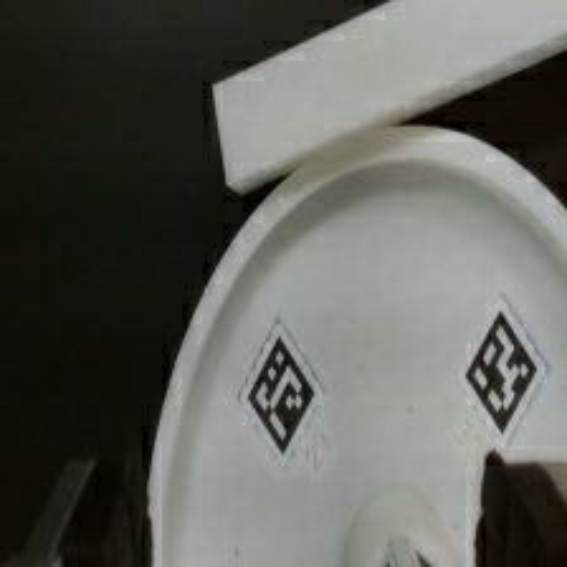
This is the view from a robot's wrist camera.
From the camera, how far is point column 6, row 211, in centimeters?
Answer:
17.9 cm.
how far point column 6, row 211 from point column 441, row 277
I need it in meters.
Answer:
0.190 m.
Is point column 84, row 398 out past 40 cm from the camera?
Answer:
No.
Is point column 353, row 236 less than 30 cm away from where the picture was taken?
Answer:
Yes.
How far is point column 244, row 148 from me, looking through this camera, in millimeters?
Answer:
143 mm.
